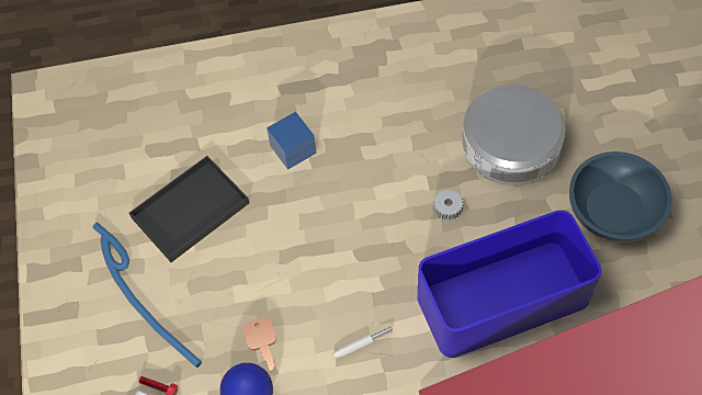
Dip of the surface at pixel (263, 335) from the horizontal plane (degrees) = 0
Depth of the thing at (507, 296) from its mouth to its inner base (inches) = 2.0
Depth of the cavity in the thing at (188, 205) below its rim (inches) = 0.3
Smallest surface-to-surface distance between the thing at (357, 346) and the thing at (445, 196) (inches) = 4.2
